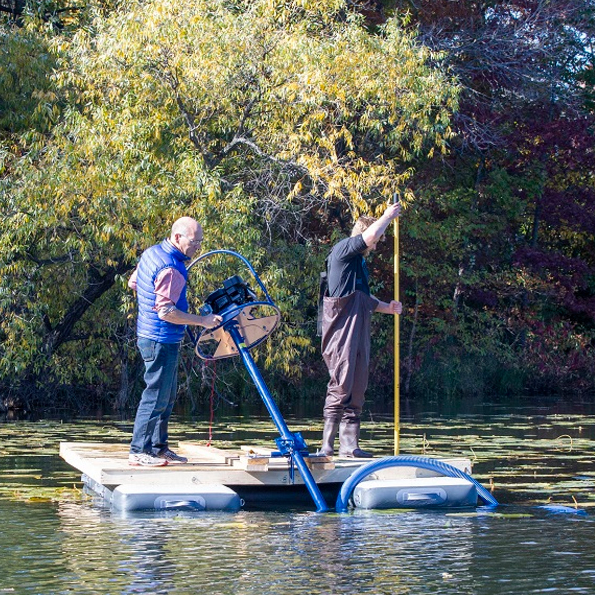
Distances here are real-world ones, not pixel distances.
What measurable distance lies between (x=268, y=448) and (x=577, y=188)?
3524 cm

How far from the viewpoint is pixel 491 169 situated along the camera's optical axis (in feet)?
188

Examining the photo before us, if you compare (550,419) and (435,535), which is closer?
(435,535)

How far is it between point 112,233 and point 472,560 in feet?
67.0

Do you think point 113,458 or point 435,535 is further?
point 113,458

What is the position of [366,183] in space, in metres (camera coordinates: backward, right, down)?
(-36.25, 0.92, -1.52)

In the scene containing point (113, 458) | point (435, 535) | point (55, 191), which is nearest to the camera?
point (435, 535)

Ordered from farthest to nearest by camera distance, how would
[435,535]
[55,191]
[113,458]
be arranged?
[55,191] → [113,458] → [435,535]

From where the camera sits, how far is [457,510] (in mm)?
18517

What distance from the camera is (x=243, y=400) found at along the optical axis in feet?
145

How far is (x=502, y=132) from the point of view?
55.5 meters

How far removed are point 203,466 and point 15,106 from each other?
22439 millimetres

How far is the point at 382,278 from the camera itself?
2092 inches

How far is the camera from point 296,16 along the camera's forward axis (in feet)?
126

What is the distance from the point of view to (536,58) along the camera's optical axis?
53774 mm

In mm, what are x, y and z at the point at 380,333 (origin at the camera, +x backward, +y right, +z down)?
(-50907, 1553, 670)

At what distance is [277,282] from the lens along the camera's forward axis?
3516 cm

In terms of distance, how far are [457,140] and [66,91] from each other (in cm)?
1568

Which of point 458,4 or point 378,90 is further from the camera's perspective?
point 458,4

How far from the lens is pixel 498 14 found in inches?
2176

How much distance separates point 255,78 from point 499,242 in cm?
2129

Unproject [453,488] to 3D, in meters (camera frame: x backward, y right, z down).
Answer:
(-18.70, 1.07, 1.31)

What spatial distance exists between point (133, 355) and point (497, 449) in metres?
12.6
